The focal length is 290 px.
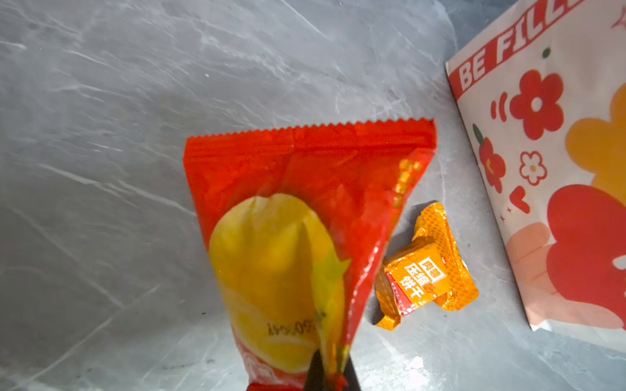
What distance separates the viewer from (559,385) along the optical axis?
21.1cm

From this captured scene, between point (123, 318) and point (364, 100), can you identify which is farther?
point (364, 100)

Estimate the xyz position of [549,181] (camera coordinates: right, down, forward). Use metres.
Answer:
(0.134, -0.007, 0.157)

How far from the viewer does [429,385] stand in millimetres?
193

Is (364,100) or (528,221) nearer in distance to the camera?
(528,221)

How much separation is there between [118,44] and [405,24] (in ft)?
0.672

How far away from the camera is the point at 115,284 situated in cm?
17.1

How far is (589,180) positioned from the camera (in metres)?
0.136

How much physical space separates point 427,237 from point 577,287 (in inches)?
3.40

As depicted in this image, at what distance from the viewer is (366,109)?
218mm

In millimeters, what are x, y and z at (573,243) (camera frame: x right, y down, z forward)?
(144, 25, 153)

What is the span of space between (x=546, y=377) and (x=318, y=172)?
0.254 m

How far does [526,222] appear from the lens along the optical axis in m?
0.181

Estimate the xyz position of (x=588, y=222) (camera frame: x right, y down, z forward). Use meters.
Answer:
(0.142, 0.013, 0.141)

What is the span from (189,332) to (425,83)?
0.765 feet

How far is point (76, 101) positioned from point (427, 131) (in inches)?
7.93

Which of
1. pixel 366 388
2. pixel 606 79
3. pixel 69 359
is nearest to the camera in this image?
pixel 606 79

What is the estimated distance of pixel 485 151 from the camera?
0.207m

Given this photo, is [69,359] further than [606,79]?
Yes

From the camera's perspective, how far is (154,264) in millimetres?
176

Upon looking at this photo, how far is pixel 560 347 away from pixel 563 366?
1.3 cm

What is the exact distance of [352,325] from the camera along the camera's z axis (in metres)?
0.077

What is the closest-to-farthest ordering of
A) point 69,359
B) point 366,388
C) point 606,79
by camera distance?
point 606,79 → point 69,359 → point 366,388
